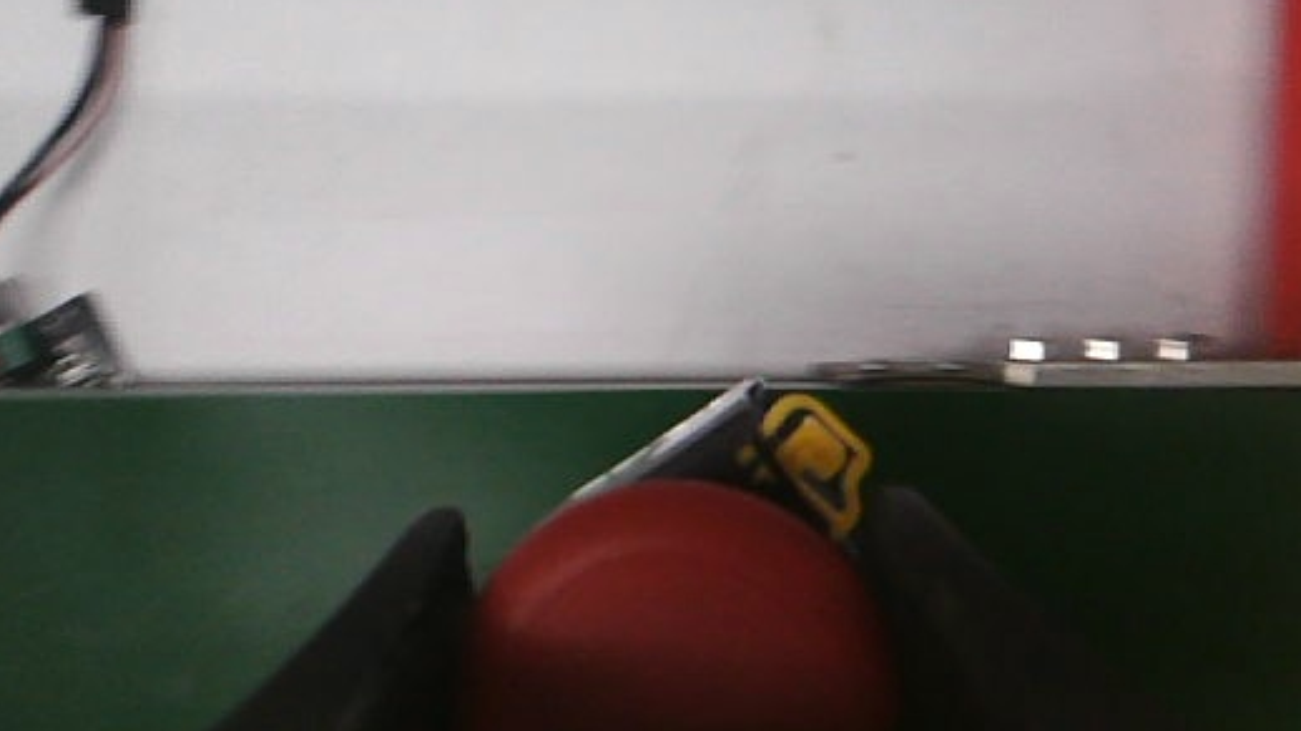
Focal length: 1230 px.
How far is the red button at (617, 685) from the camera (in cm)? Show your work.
Real size ≈ 3.2 cm
Endpoints: (470, 685), (892, 685)
Size in the image = 892 - 470 = 422 px
Distance from the camera = focal length × real size / size in the image = 1230 × 3.2 / 422 = 9.3 cm
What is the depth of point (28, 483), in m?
0.248
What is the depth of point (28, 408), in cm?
24.8
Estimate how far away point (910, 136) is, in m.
0.316
